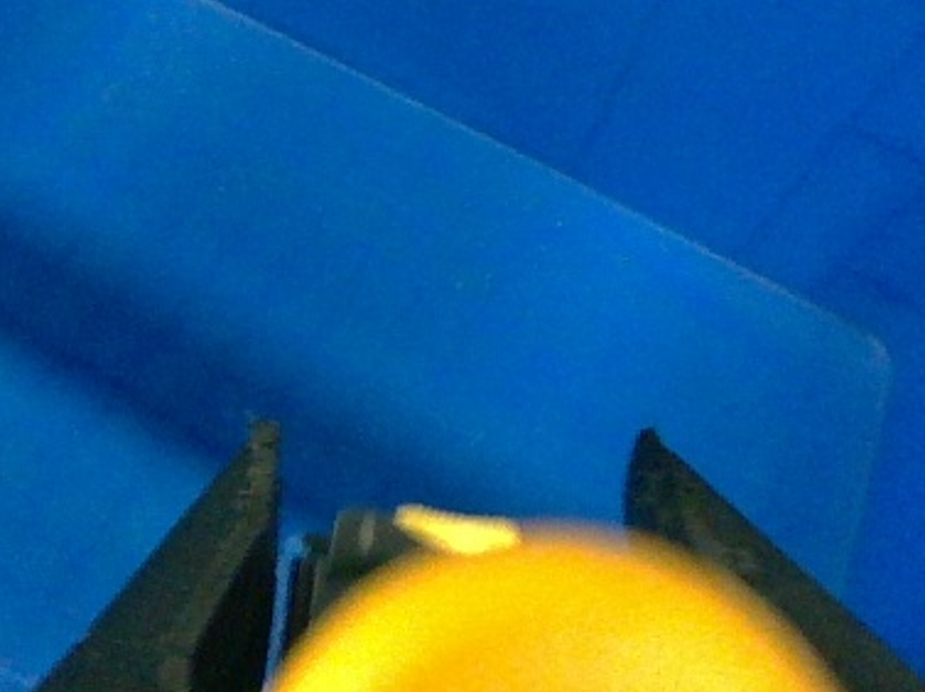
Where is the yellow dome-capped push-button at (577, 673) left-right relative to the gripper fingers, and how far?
right: 0.4 centimeters

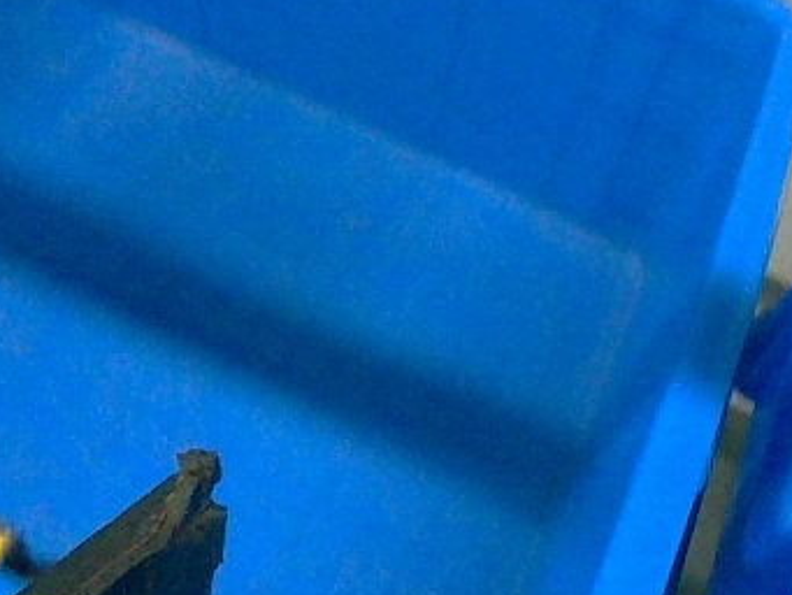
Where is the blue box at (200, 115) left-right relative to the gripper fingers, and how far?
left: 17.4 centimeters

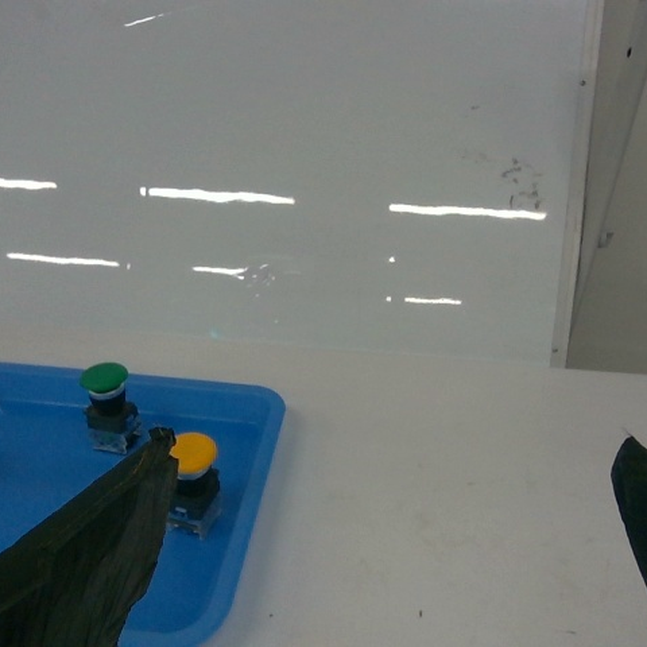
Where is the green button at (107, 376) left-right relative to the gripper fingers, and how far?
left: 20.8 centimeters

